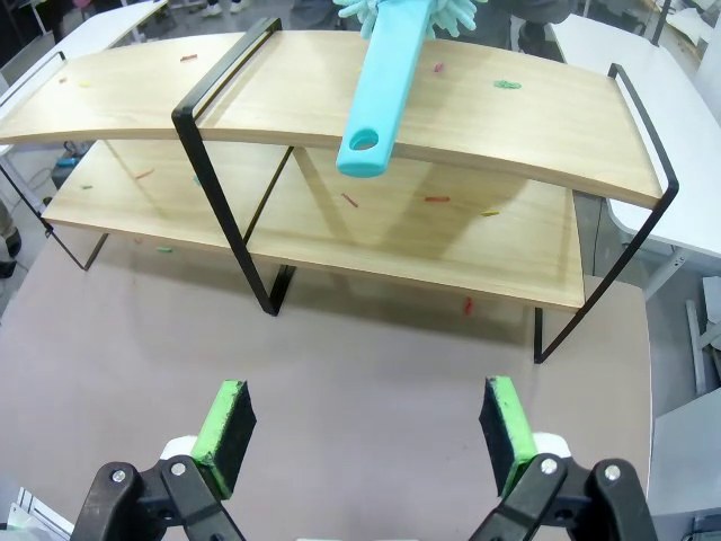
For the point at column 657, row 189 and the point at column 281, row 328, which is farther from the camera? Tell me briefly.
The point at column 281, row 328 is more distant.
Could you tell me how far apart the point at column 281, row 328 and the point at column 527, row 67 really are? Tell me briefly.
Somewhere around 47.1 centimetres.
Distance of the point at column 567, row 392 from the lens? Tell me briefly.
Approximately 51.3 centimetres.
